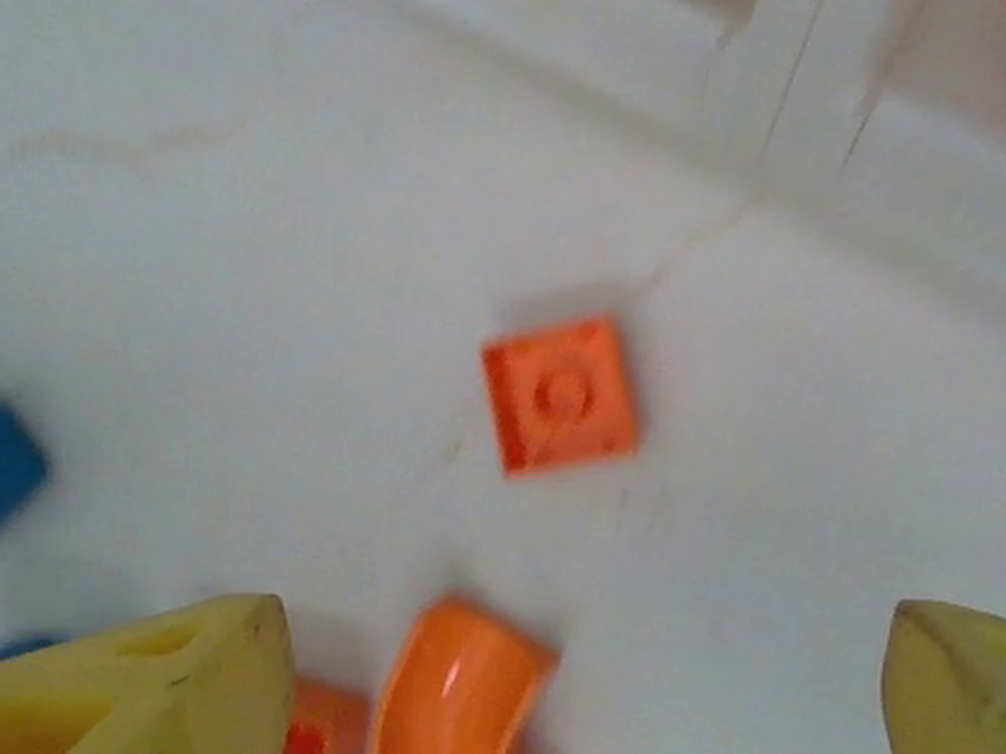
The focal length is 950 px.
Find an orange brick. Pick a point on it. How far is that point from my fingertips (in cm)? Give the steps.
Where the fingertips would meet: at (589, 644), depth ≈ 9.4 cm
Orange brick: at (562, 399), depth ≈ 22.2 cm
Ahead = object depth − fingertip depth = 22.2 − 9.4 = 12.8 cm
Right of the fingertips ≈ -0.5 cm
Down from the fingertips ≈ -1.1 cm
Distance = √(ahead² + right² + down²) = √(12.8² + (-0.5)² + (-1.1)²) = 12.9 cm
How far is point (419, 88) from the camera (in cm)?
24.6
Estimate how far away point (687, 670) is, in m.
0.217
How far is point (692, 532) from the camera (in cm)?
22.0
